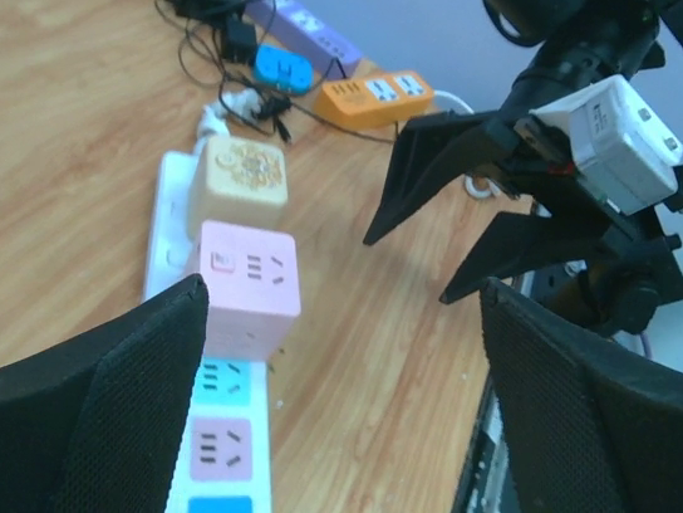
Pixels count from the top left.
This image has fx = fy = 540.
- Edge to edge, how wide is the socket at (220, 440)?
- 3.3 cm.
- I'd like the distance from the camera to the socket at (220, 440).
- 30.2 cm.
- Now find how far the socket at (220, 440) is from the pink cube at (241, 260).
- 10.1 cm.
